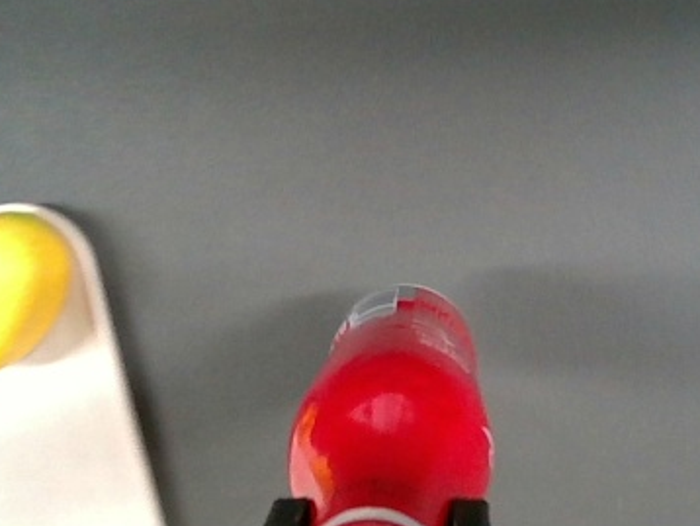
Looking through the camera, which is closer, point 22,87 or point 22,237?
point 22,237

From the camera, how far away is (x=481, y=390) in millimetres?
387

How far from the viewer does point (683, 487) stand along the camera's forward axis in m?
0.386

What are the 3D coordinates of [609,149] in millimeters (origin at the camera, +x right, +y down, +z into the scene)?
(128, -56, 362)

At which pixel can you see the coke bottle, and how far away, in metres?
[386, 456], 0.151 metres

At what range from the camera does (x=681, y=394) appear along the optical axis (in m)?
0.378

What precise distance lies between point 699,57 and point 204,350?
0.286 metres

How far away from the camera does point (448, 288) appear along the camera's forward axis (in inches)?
14.96

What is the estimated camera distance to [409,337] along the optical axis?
0.195m

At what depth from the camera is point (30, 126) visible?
0.382 metres

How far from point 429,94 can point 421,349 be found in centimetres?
20.7

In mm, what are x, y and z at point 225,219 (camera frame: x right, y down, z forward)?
(-61, -21, 383)

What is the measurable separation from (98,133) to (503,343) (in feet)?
0.742

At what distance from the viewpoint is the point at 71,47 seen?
1.230ft

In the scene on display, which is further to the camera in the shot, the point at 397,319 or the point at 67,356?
the point at 67,356

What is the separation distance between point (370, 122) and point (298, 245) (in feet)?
0.232

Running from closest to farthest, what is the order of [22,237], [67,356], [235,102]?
[22,237], [235,102], [67,356]

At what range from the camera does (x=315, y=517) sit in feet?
0.475
